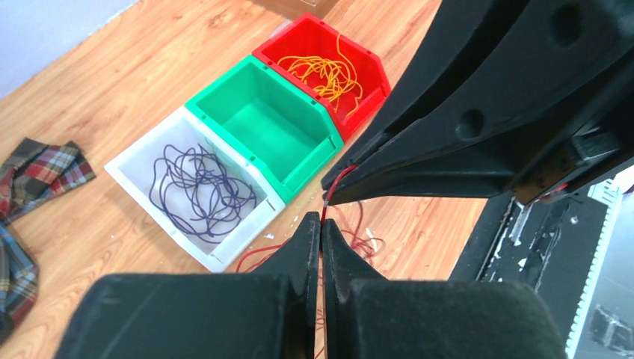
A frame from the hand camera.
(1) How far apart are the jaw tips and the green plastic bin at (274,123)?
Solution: About 14.8 inches.
